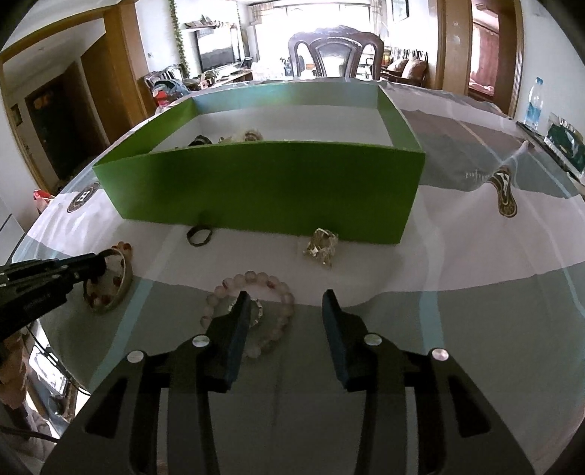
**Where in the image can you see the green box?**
column 273, row 190

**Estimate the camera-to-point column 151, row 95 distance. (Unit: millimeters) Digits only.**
2359

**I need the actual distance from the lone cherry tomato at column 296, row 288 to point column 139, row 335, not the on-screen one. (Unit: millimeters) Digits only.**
Not in the image.

